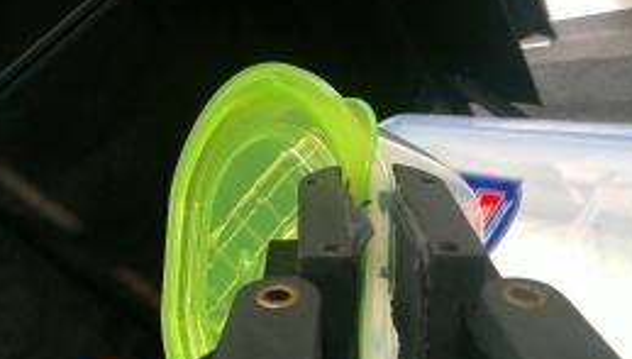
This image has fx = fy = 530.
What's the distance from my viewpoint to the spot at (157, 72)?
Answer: About 118.7 cm.
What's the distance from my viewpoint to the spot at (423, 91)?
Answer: About 158.9 cm.
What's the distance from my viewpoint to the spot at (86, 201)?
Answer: About 116.1 cm.
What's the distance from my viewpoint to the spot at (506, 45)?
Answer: About 137.6 cm.
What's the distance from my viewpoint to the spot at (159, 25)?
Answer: About 116.8 cm.
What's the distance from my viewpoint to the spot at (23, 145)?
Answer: About 106.3 cm.
